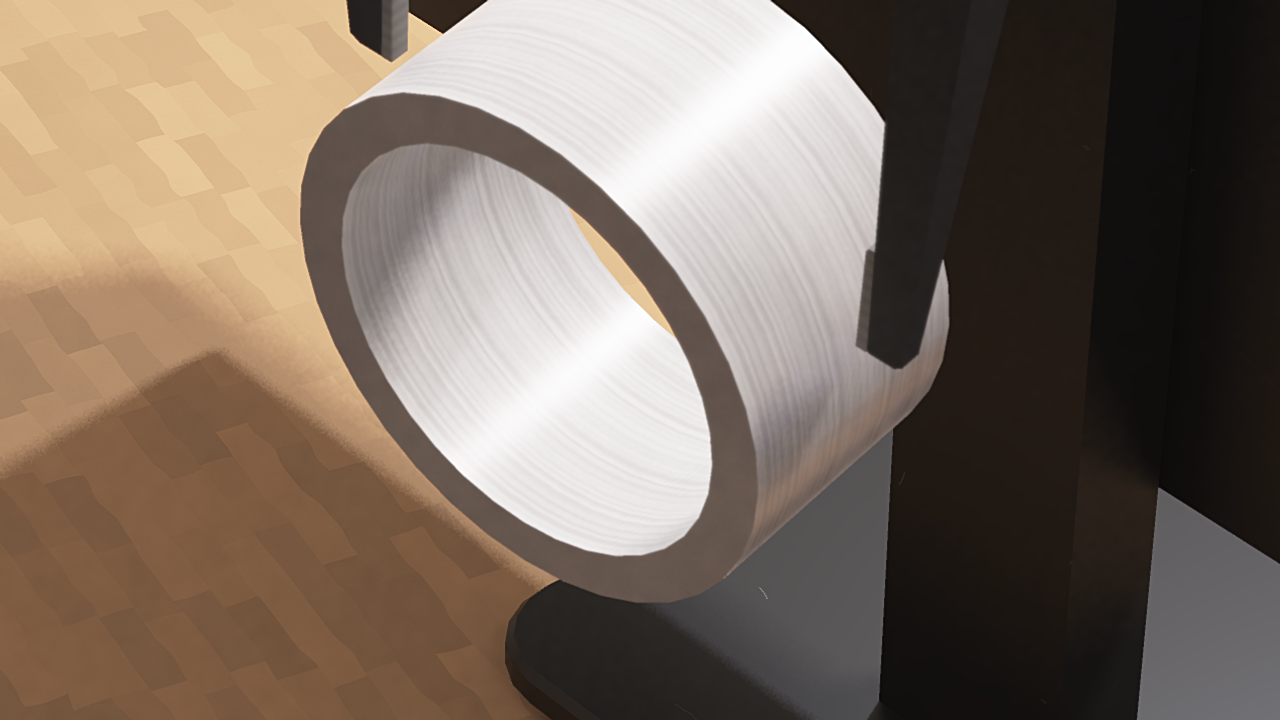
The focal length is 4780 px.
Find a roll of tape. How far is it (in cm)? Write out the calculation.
Location: (547, 334)
Edge pixels: (443, 34), (813, 497)
Apparent size = √((813 − 443)² + (497 − 34)²) = 593 px
Physical size ≈ 9.2 cm
Depth = focal length × physical size ÷ apparent size = 4780 × 9.2 ÷ 593 = 74.2 cm
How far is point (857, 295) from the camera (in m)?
0.730
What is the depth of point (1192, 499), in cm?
100.5
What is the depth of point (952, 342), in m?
1.005
